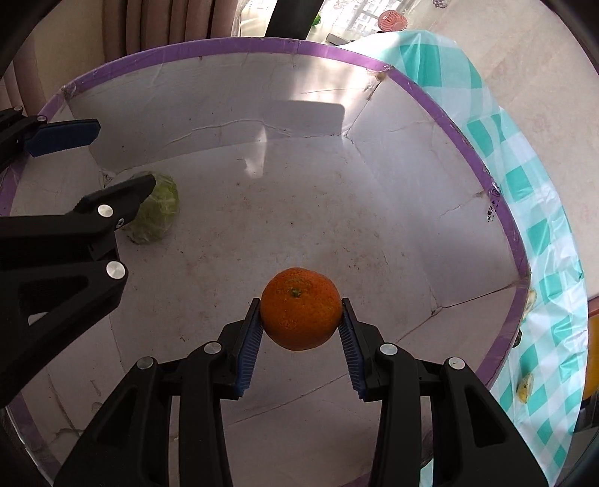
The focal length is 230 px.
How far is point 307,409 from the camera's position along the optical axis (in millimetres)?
133

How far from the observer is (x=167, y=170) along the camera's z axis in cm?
18.5

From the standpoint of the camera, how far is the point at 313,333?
96 mm

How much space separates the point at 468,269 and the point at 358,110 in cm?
20.8

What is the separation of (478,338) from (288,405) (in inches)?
5.54

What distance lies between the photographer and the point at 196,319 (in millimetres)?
151

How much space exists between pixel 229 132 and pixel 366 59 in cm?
15.5

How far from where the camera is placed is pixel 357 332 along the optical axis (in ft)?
0.279

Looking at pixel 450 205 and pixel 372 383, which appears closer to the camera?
pixel 372 383

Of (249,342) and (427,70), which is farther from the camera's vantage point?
(427,70)

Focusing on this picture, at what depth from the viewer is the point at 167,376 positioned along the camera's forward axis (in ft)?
0.202

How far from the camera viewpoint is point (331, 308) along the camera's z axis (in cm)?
10.0

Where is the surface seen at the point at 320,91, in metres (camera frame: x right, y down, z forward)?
(0.019, -0.157, 0.191)

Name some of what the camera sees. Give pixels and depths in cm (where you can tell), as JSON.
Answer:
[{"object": "teal-and-white checked cloth", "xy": [543, 210]}, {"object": "round pale green fruit", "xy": [159, 214], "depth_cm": 14.6}]

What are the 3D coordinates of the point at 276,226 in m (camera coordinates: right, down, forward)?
(-0.021, -0.019, 0.197)

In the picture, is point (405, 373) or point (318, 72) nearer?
point (405, 373)

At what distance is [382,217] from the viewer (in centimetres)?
23.4

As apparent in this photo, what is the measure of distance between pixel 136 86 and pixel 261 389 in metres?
0.247
